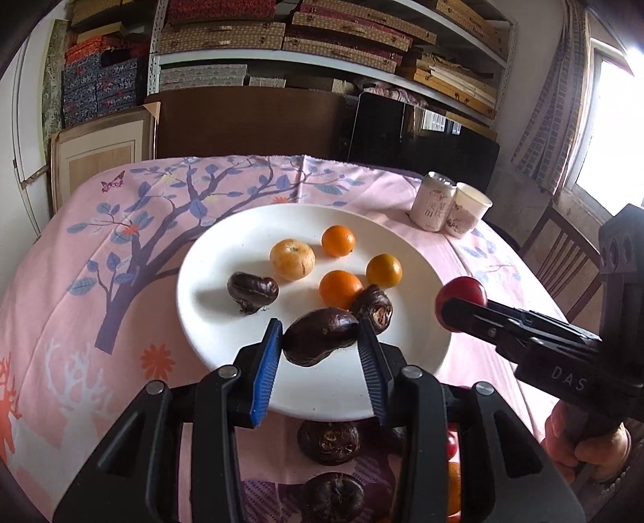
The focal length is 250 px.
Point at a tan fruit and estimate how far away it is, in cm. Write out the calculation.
Position in the image: (292, 256)
Endpoints: (283, 239), (302, 277)
Size in pixels = sqrt((302 - 283)^2 + (277 - 239)^2) = 42 px
Actual size: about 4.1 cm
Distance = focal length * actual size / size in pixels = 250 * 4.1 / 42 = 24.4 cm
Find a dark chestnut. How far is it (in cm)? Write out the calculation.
Position in the image: (251, 291)
Endpoints: (234, 300), (269, 277)
Size in pixels = sqrt((269 - 234)^2 + (300 - 277)^2) = 42 px
Actual size: about 3.4 cm
Distance = focal length * actual size / size in pixels = 250 * 3.4 / 42 = 20.2 cm
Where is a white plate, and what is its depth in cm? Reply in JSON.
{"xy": [329, 391], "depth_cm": 16.4}
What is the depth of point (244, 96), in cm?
82.7
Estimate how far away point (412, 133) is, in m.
0.993
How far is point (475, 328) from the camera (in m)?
0.118
